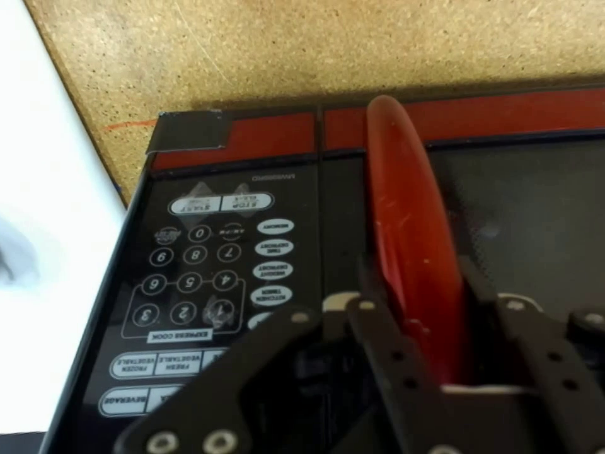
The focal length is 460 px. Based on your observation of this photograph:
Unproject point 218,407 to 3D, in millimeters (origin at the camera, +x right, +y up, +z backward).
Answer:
(-16, -34, -89)

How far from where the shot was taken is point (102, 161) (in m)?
0.36

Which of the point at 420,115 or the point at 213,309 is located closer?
the point at 213,309

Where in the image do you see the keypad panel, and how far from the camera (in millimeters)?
(200, 265), 209 millimeters

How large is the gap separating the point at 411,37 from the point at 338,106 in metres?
0.06

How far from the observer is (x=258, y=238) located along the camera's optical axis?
0.709 feet

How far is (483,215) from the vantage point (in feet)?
0.71

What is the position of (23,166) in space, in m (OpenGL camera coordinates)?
(-0.205, 0.045, -0.355)

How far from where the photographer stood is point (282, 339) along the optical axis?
0.11 metres

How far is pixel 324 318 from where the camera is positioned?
0.13 meters

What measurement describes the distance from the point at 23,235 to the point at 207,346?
309 mm

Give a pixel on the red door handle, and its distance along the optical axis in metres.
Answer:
(411, 234), 0.155 metres

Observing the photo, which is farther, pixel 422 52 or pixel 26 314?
pixel 26 314

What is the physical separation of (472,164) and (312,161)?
85 millimetres

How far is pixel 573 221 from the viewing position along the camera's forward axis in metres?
0.21

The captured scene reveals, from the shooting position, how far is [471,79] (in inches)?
11.59

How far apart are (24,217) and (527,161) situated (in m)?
0.38

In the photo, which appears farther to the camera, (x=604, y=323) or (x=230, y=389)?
(x=604, y=323)

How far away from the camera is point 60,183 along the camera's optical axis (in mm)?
365
